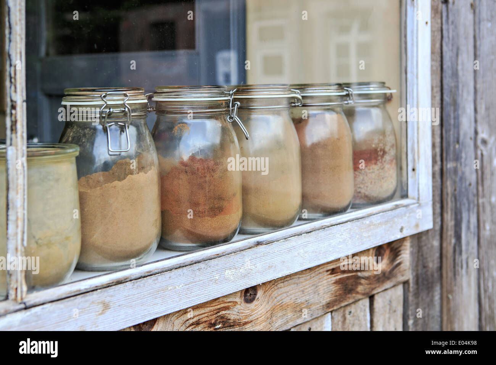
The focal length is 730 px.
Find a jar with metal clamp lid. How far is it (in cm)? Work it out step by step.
Location: (114, 175)
Edge pixels: (103, 89), (124, 267)
Size in the image = √((124 - 103)² + (267 - 89)²) = 179 px
Physical size ≈ 20.5 cm
Depth = focal length · physical size / size in the image = 730 · 20.5 / 179 = 83.6 cm
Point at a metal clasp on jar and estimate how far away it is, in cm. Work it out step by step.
Location: (111, 123)
Edge pixels: (113, 91), (119, 152)
Size in the image = √((119 - 113)² + (152 - 91)²) = 61 px
Physical size ≈ 7.0 cm
Depth = focal length · physical size / size in the image = 730 · 7.0 / 61 = 83.8 cm
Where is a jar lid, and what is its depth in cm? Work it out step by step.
Location: (198, 97)
Edge pixels: (154, 92), (237, 107)
Size in the image = √((237 - 154)² + (107 - 92)²) = 84 px
Physical size ≈ 10.5 cm
Depth = focal length · physical size / size in the image = 730 · 10.5 / 84 = 91.2 cm
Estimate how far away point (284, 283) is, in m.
0.995
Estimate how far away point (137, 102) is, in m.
0.857
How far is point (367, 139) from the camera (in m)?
1.124
